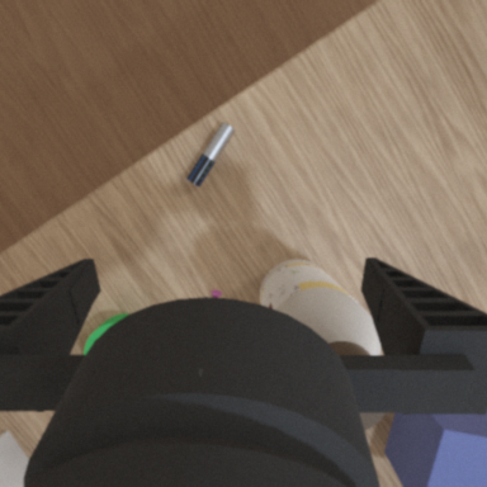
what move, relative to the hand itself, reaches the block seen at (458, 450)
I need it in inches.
right by 5.2 inches, down by 5.2 inches, forward by 0.7 inches

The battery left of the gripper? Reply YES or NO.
YES

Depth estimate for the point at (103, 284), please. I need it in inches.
about 10.5 inches

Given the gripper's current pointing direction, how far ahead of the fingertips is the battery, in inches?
about 4.7 inches

